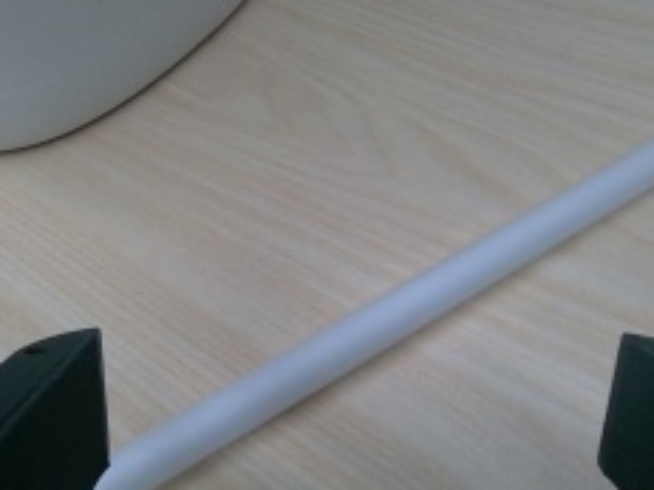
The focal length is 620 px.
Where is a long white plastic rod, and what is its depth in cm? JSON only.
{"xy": [301, 372], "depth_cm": 14.1}
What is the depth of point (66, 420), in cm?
7.4
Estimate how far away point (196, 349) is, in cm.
15.4
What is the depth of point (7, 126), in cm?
18.7
